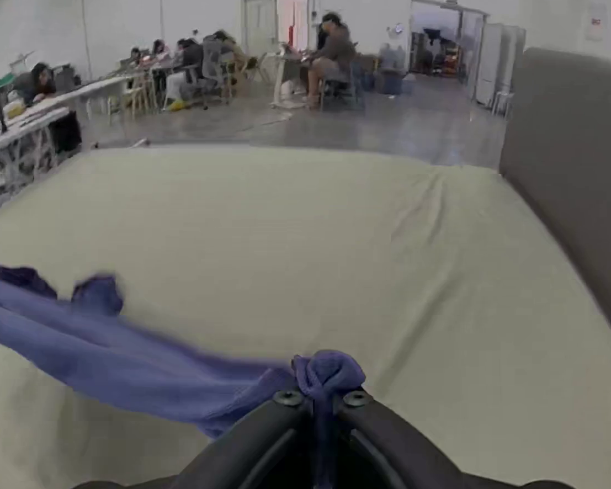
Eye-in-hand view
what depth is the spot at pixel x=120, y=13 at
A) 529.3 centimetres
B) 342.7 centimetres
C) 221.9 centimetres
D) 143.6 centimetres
A)
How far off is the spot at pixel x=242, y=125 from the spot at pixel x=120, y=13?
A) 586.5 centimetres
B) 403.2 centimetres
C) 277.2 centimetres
A)
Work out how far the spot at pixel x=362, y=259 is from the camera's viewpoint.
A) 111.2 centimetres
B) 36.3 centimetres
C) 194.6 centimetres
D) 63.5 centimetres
D)
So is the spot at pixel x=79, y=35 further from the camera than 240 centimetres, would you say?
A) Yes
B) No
A)
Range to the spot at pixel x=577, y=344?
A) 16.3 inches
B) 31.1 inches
A)
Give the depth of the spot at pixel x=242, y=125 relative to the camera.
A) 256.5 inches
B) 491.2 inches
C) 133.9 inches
C)
